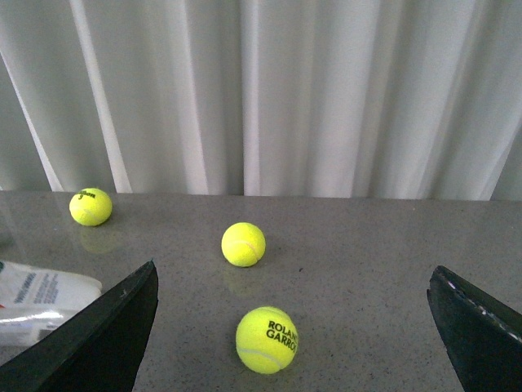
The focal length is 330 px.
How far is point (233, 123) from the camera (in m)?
0.663
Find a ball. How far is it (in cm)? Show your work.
Pixel: (267, 338)
Opposite edges: (251, 310), (281, 369)
Size in pixels = √((281 − 251)² + (369 − 310)²) = 66 px
True size ≈ 6.6 cm
Distance = focal length × true size / size in pixels = 330 × 6.6 / 66 = 33.0 cm
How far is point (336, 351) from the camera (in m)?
0.382
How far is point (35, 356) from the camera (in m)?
0.062
